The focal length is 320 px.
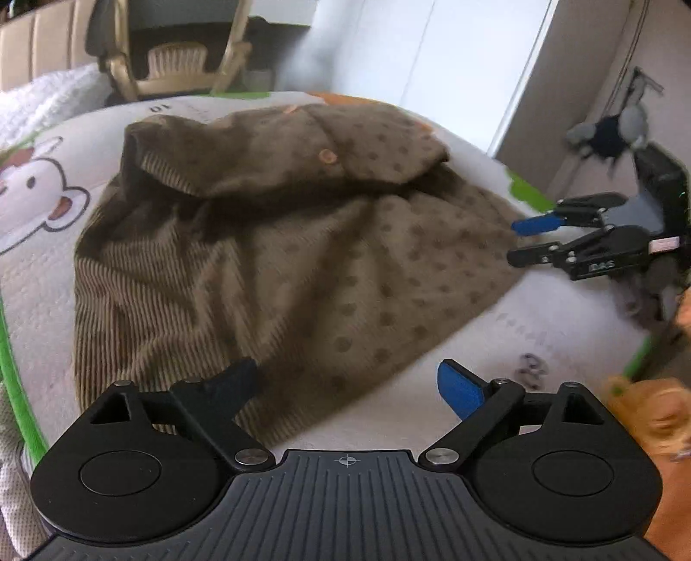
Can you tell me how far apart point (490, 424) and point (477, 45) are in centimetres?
95.1

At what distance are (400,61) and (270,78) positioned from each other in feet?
3.290

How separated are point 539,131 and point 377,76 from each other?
0.602 m

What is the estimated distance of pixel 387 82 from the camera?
963 millimetres

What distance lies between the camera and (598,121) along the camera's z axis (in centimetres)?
76.0

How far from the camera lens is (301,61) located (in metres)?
1.317

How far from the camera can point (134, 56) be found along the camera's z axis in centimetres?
67.0

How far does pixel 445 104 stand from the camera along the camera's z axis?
0.807 meters

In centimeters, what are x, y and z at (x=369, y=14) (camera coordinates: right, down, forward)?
(8.1, -104.7, 89.1)

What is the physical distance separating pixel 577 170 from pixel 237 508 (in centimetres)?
131.1

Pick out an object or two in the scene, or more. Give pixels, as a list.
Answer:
- white cartoon-print mat (540,319)
- brown corduroy garment (302,242)

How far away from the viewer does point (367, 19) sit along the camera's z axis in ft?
2.978

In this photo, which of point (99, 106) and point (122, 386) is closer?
point (122, 386)

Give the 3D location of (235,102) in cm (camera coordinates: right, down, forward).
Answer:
(-16.3, -27.5, 39.2)

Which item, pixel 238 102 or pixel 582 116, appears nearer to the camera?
pixel 238 102

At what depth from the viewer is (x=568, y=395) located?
0.077 metres

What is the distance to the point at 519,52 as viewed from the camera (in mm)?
550

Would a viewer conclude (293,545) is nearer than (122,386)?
Yes
